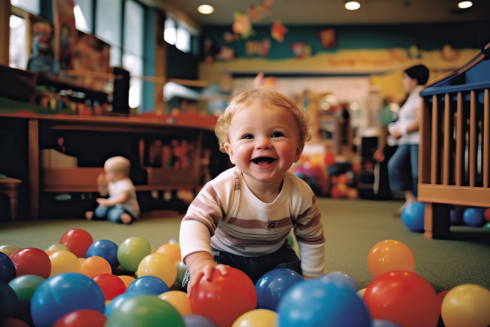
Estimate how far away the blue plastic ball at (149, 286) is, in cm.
91.1
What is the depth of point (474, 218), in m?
2.400
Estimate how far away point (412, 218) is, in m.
2.174
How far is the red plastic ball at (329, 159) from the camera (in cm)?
502.7
